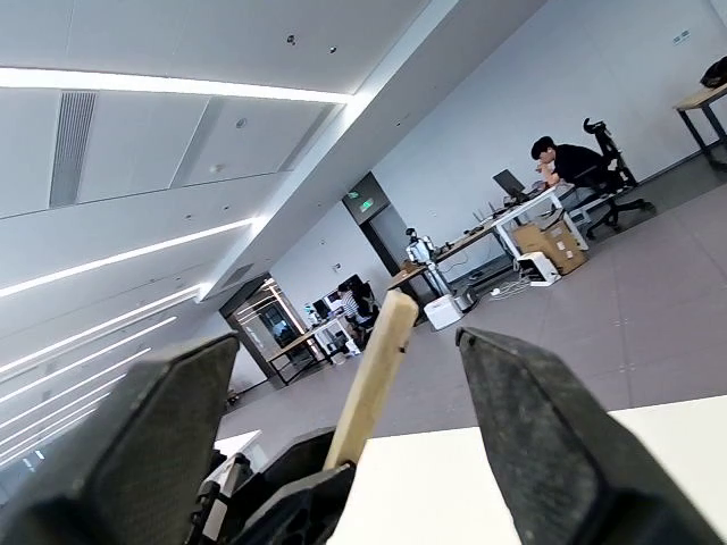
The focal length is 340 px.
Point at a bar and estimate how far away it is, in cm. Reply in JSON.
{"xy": [374, 365], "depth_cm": 17.7}
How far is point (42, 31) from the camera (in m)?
1.422
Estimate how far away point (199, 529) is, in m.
0.178
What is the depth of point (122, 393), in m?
0.063
